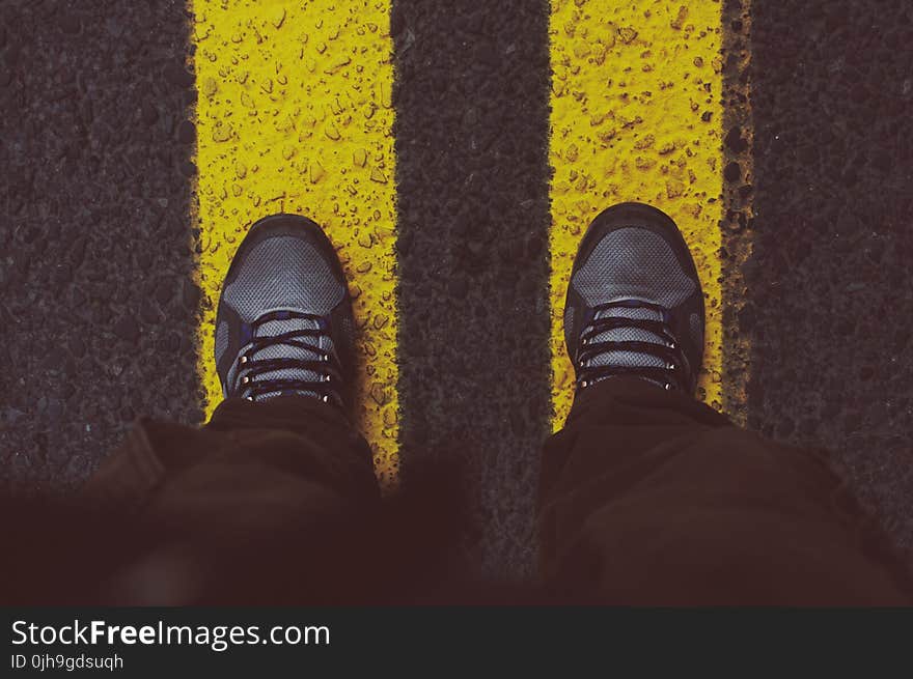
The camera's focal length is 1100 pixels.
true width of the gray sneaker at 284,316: 110mm
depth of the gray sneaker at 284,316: 913mm
